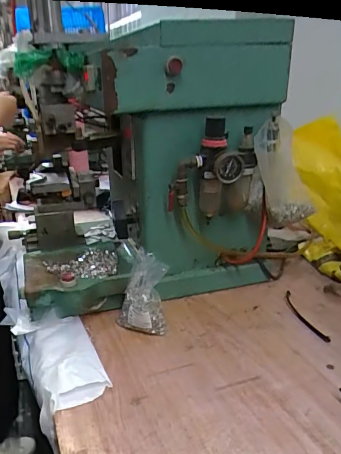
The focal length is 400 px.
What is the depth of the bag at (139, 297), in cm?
60.6
